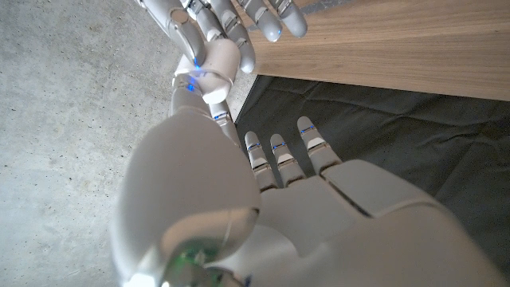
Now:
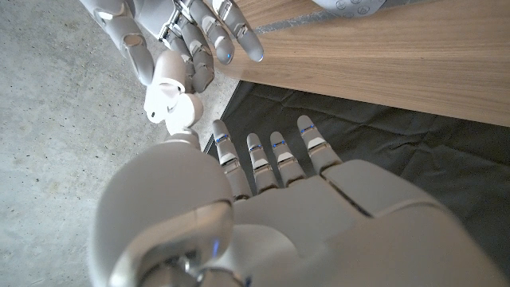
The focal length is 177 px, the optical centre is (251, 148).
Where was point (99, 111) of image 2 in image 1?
[123, 111]
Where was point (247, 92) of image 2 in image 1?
[265, 86]
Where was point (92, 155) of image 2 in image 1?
[118, 154]
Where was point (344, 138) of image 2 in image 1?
[380, 131]
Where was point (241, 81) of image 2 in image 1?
[258, 76]
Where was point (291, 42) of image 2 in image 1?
[322, 27]
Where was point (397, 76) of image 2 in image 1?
[454, 56]
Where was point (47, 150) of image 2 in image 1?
[78, 150]
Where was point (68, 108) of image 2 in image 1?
[95, 110]
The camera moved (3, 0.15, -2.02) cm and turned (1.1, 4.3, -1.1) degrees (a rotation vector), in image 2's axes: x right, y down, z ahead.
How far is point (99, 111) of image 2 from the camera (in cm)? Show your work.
Same point in image 1: (123, 111)
Lens distortion: small
With the camera's turn undone = (123, 111) rotated by (-1.1, -4.3, 1.1) degrees = (103, 110)
Disparity in x = 103 - 99 = 4 px, too small to triangulate
Depth ≈ 64.4 cm
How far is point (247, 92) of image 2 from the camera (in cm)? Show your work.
Same point in image 1: (265, 86)
Lens distortion: small, but non-square pixels can throw off triangulation
Depth ≈ 80.2 cm
